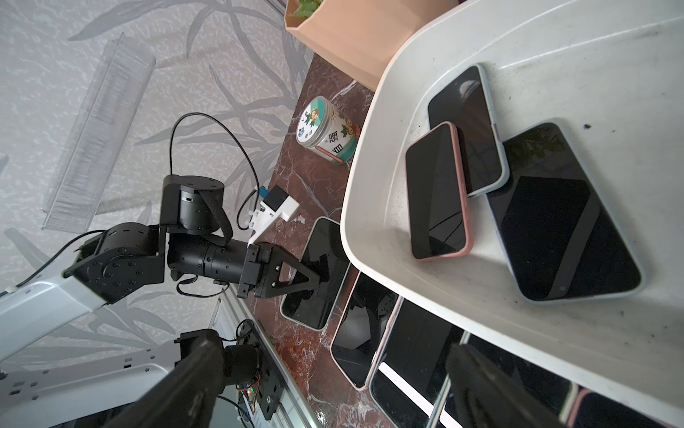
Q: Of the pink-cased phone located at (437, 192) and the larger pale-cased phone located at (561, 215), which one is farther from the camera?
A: The pink-cased phone is further away.
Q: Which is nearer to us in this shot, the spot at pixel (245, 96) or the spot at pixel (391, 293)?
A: The spot at pixel (391, 293) is in front.
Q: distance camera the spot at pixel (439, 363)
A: Around 241 mm.
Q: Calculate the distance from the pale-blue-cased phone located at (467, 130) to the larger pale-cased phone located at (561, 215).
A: My estimate is 120 mm.
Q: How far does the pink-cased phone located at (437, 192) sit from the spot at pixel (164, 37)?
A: Looks like 668 mm.
